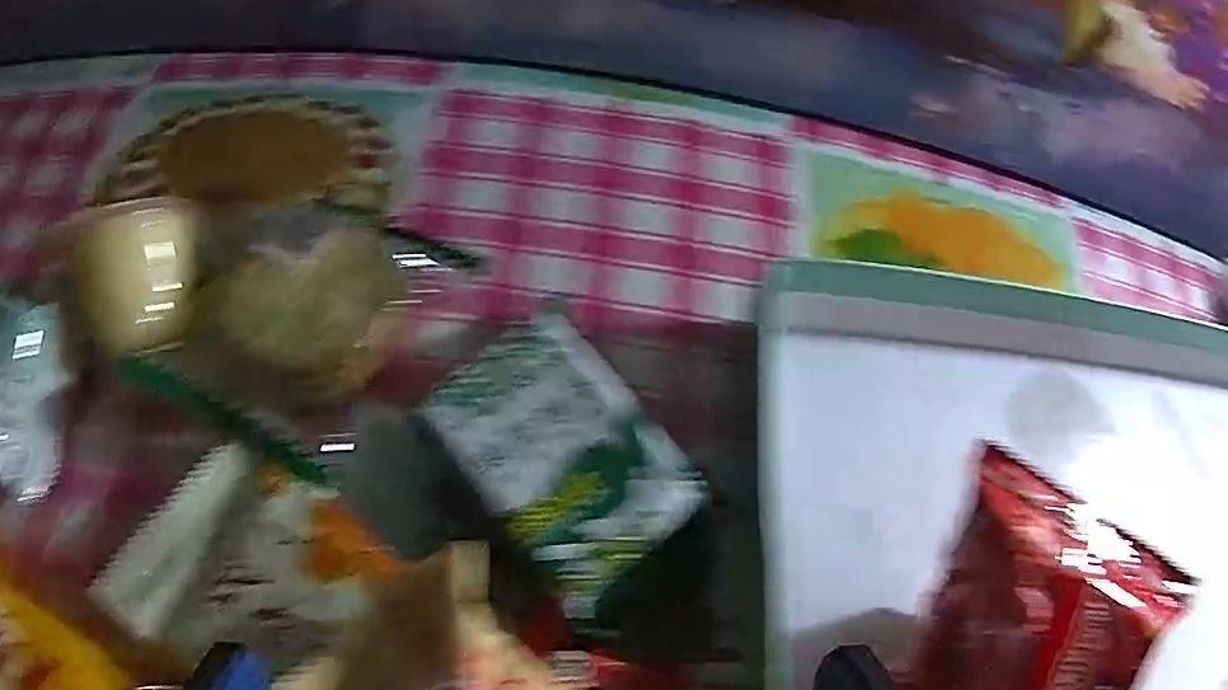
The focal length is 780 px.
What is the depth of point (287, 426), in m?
0.190
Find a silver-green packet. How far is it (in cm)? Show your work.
Location: (556, 445)
Edges: (481, 352), (643, 556)
Size in pixels = sqrt((643 - 481)**2 + (556 - 352)**2) = 260 px
Physical size ~ 6.2 cm
Distance from the camera = focal length * physical size / size in pixels = 780 * 6.2 / 260 = 18.6 cm
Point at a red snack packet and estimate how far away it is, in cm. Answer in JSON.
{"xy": [1050, 605], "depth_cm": 13.8}
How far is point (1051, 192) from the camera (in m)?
0.251
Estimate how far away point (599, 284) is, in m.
0.224
